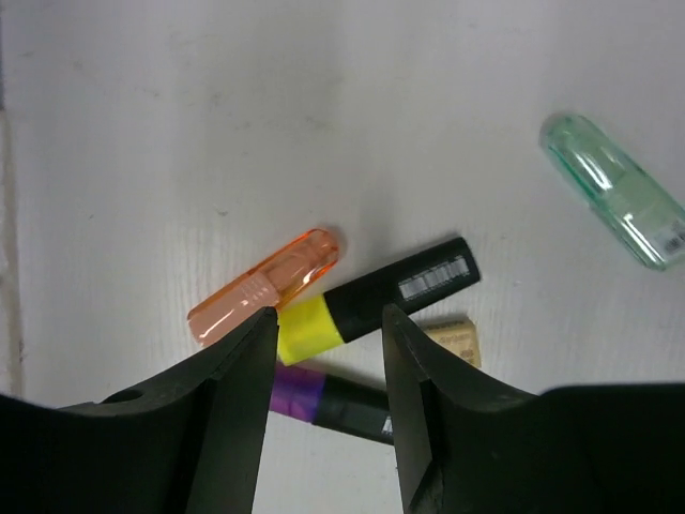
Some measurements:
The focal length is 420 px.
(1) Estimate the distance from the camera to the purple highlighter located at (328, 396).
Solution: Maybe 206mm.
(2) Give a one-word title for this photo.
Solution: Gripper
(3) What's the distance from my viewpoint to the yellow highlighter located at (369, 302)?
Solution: 199mm.
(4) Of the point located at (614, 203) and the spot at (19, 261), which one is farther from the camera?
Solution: The spot at (19, 261), I'd say.
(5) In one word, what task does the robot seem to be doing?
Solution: Grasping
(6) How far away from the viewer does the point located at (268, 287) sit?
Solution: It's about 203mm away.
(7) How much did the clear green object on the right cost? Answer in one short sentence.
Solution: I can't tell its price from the photo.
